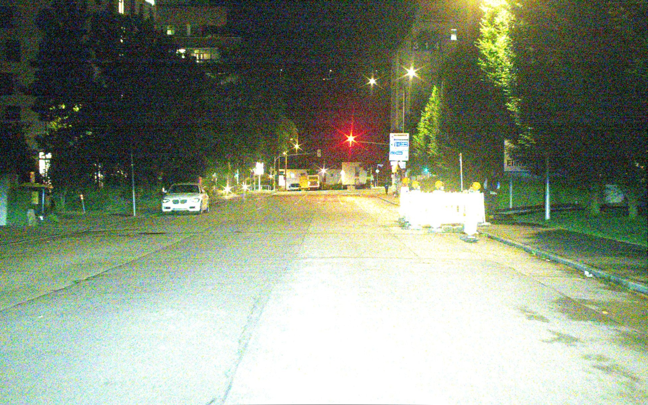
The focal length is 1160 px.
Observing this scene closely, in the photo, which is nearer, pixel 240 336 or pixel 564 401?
pixel 564 401

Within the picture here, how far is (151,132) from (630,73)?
36.7 m

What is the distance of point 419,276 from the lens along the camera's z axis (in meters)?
17.8

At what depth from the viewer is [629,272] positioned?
18111 mm

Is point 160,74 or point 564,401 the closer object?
point 564,401

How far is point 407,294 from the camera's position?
14.8 metres

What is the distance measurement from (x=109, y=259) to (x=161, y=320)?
32.4 ft

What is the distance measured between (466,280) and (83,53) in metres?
41.3

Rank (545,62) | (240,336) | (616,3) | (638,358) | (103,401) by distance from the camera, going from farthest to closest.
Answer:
(545,62) > (616,3) > (240,336) > (638,358) > (103,401)

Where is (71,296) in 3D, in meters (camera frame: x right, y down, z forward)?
(-3.13, 1.22, 14.45)

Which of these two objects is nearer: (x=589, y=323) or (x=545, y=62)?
(x=589, y=323)

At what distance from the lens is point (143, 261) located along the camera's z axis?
2049 cm

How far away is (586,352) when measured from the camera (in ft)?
34.0

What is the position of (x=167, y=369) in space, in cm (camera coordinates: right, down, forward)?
(-119, 131, 891)

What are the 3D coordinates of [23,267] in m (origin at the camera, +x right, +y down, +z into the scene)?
(-4.87, 1.12, 18.90)

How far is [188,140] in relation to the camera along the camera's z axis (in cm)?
6995

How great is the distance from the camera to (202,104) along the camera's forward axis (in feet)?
230

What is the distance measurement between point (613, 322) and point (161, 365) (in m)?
5.57

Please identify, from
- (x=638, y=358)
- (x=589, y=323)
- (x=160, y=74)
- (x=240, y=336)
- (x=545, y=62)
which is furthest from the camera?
(x=160, y=74)

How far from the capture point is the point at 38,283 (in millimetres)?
16444

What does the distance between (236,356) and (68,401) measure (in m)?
2.13

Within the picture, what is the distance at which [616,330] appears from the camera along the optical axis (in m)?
11.8

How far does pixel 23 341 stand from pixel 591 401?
5199 mm
